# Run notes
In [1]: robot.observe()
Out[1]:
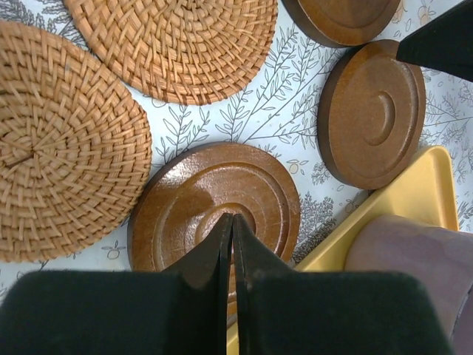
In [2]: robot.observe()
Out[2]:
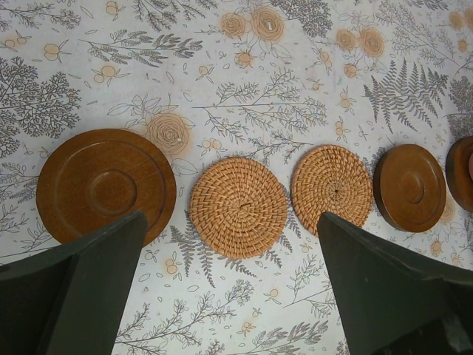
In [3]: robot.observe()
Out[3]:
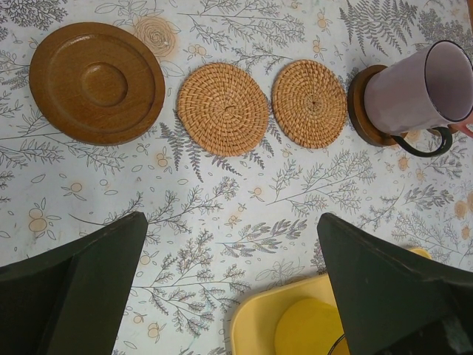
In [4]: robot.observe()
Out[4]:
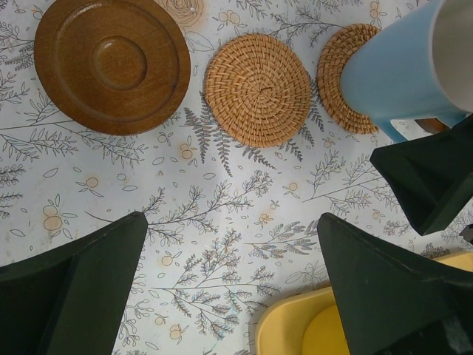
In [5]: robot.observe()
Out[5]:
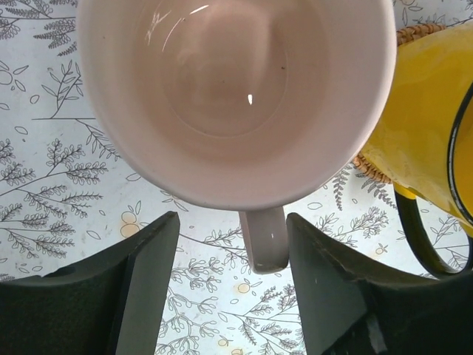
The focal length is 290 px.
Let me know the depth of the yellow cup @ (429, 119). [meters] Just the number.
0.109

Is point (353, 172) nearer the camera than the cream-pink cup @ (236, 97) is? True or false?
False.

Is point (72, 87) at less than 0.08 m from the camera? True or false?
False.

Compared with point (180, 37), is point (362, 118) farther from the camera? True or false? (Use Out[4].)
True.

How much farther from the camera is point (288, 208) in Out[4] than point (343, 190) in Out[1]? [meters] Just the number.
0.051

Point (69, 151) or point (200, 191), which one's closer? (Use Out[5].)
point (200, 191)

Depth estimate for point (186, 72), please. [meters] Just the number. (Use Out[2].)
0.283

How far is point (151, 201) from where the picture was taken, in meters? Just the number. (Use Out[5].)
0.188

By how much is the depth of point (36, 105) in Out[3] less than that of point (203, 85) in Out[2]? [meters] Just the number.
0.047

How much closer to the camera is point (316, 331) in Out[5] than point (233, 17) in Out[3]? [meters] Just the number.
0.219

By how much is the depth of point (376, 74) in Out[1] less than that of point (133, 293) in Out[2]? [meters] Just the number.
0.044

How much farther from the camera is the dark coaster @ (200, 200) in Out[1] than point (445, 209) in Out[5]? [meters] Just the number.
0.039

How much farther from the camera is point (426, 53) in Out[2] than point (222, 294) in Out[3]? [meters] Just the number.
0.101

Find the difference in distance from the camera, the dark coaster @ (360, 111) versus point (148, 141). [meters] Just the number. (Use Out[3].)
0.089

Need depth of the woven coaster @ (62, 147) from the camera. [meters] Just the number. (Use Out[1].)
0.124

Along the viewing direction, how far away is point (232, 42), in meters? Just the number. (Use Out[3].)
0.313

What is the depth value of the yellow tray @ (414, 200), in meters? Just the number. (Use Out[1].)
0.275

